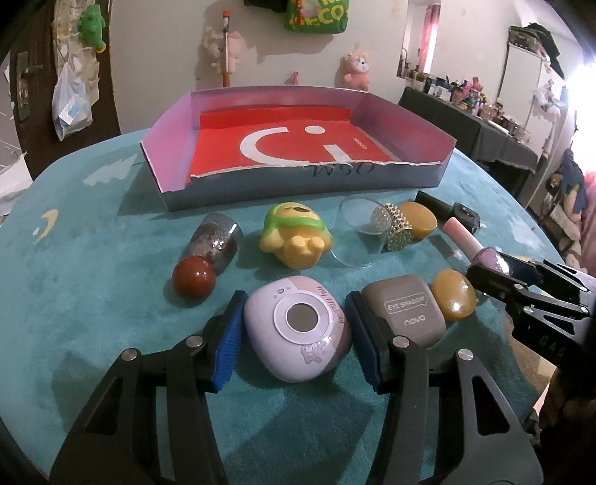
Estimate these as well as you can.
Which is at a greater distance from the camera, the spot at [324, 436] or the taupe eye-shadow case at [405, 313]? Tell me briefly.
Answer: The taupe eye-shadow case at [405, 313], I'd say.
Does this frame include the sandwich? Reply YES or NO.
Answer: NO.
Range to the spot at [301, 47]? A rough figure will do. Answer in a sentence.
Answer: Its depth is about 94 cm.
Let me know the depth of the gold studded cylinder at [396, 225]. A rough figure will do. Answer in a sentence.
Answer: I'd estimate 16 cm.
Estimate depth: the yellow-green toy at [295, 238]. A rough figure will do. Answer in a sentence.
Answer: It's about 13 cm away.
